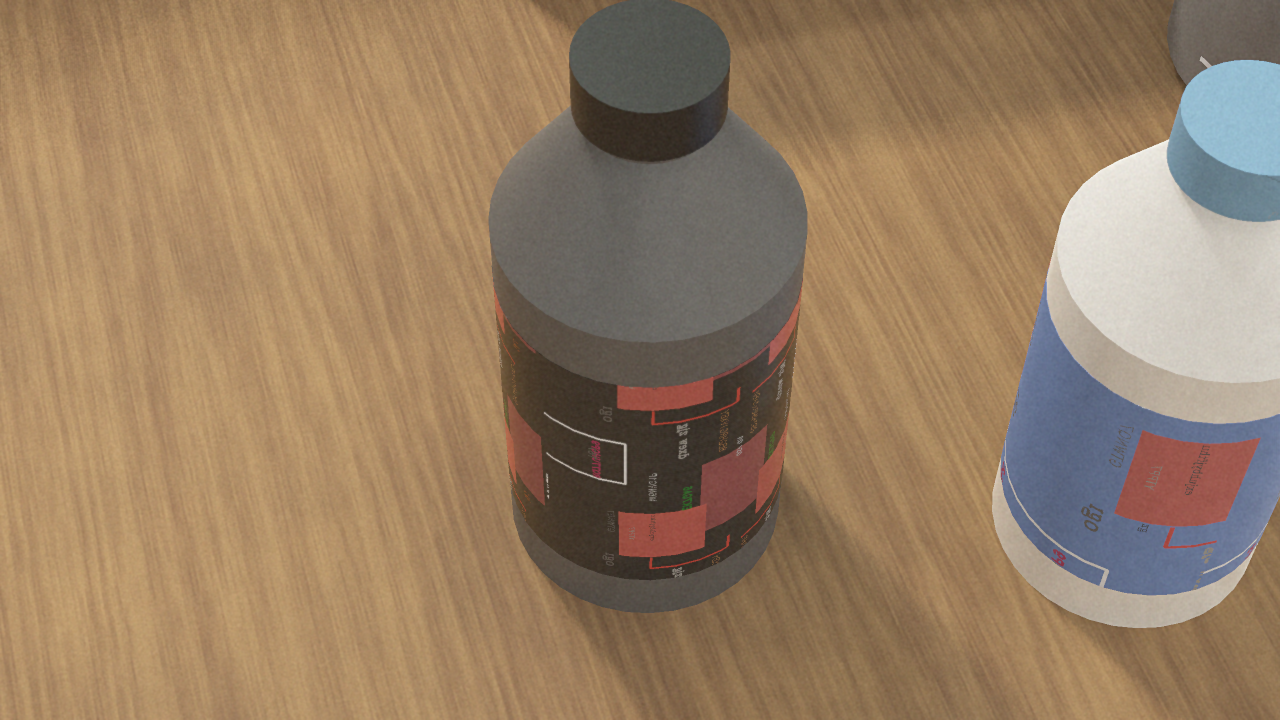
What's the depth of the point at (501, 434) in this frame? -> 513 mm
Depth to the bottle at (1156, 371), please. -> 407 mm
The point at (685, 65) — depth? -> 381 mm
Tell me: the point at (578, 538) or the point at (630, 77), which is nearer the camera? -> the point at (630, 77)
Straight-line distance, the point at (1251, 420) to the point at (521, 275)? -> 149 mm
